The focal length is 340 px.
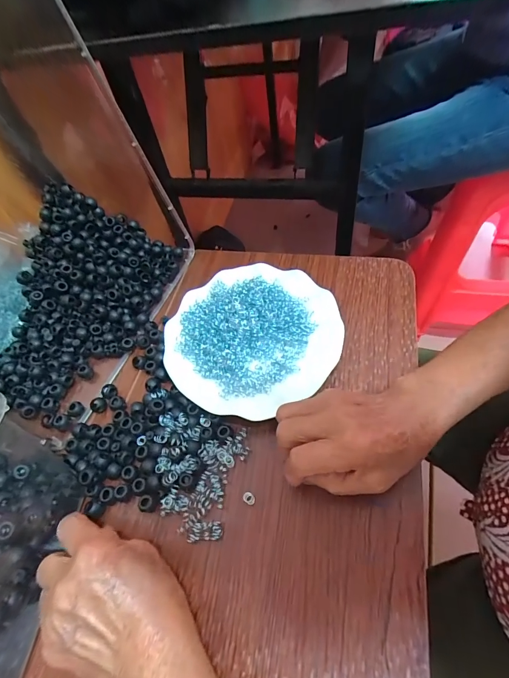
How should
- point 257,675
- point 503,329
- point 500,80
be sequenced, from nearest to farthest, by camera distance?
point 257,675 < point 503,329 < point 500,80

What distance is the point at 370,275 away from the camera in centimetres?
41.8

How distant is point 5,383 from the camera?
0.377m

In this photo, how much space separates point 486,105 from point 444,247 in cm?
28.1

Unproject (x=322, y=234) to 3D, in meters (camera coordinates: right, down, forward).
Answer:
(0.286, -0.442, 1.434)

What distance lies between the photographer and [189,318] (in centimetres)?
37.6

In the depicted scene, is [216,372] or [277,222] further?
[277,222]

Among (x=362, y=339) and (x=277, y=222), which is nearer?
(x=362, y=339)

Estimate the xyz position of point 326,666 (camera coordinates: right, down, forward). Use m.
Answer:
(0.048, 0.219, 0.226)

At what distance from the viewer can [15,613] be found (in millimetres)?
239

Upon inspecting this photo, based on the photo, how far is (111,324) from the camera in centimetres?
40.0

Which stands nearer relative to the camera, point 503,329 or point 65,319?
point 503,329

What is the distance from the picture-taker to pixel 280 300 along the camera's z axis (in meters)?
0.374

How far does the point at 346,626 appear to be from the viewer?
23.6cm

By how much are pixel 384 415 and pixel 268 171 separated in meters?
1.667

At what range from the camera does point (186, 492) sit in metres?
0.293

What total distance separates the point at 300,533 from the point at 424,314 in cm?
74.9

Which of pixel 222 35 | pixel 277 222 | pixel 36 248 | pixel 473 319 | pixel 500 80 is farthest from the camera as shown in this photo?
pixel 277 222

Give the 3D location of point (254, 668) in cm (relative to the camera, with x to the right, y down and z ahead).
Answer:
(0.0, 22.2, 22.9)

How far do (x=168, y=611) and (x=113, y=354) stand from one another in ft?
0.851

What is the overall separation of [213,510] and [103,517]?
0.326 ft

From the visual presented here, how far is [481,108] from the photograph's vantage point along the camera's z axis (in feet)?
1.640

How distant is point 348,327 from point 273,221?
1039 mm
